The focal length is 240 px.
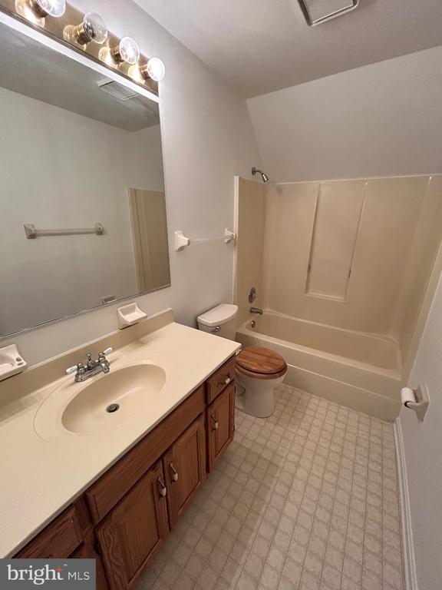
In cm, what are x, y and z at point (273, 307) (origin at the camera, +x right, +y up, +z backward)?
(63, -15, -285)

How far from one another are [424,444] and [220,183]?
1914mm

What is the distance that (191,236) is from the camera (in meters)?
1.54

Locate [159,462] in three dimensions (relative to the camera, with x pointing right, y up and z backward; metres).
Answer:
(-0.23, -0.62, -0.87)

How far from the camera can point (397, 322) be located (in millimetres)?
2227

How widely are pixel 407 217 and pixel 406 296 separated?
2.27 ft

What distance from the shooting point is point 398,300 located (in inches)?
86.0

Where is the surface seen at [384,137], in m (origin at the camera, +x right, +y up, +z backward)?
(1.19, 1.14, -1.72)

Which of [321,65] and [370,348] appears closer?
[321,65]

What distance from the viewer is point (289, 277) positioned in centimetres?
264

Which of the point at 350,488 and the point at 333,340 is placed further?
the point at 333,340

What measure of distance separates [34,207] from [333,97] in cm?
189

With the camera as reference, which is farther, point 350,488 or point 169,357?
point 350,488

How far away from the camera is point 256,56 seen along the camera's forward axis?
1.31m

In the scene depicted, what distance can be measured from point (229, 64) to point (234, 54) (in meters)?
0.09

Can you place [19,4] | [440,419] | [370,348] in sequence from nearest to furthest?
1. [19,4]
2. [440,419]
3. [370,348]

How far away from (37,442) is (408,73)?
96.2 inches

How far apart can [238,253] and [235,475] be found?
1.59m

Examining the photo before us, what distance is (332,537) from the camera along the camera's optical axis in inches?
45.2

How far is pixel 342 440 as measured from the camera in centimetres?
164

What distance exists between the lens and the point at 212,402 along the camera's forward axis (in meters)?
1.14

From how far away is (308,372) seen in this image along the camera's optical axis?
203cm

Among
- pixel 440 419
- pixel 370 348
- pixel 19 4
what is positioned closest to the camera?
pixel 19 4
